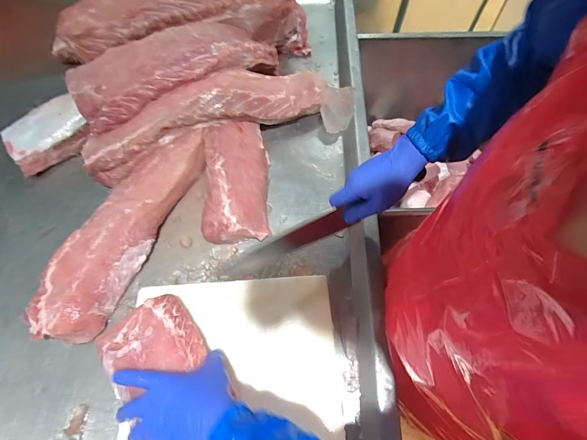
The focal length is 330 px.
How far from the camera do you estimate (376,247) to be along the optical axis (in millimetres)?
571

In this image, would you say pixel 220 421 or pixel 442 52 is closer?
pixel 220 421

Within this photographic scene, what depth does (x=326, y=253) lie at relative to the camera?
1.903 ft

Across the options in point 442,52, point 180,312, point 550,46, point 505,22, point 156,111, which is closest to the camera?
point 550,46

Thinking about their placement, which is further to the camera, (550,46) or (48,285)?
(48,285)

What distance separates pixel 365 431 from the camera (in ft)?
1.545

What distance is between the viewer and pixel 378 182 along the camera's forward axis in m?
0.461

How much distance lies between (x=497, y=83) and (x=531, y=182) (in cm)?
23.2

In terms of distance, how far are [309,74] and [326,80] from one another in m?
0.046

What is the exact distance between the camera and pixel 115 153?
60.5 centimetres

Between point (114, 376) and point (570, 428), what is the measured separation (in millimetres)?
467

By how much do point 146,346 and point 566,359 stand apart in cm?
44.4

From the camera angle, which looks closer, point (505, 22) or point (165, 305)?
point (165, 305)

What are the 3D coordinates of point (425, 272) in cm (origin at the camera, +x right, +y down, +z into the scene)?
(13.4, 5.3, 33.5)

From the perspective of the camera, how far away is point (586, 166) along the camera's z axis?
0.170 meters

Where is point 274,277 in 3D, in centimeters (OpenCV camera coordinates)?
(-3.1, 9.7, 55.2)

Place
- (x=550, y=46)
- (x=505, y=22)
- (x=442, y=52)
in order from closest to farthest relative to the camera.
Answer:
(x=550, y=46) → (x=442, y=52) → (x=505, y=22)

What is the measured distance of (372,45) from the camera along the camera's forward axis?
1.081 m

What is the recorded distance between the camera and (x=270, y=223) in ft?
2.005

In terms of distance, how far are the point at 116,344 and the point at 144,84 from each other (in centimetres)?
44.5

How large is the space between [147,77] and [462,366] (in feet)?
2.113

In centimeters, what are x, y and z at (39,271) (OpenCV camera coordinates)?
(-43.0, 8.7, 55.6)

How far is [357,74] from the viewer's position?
0.738 m
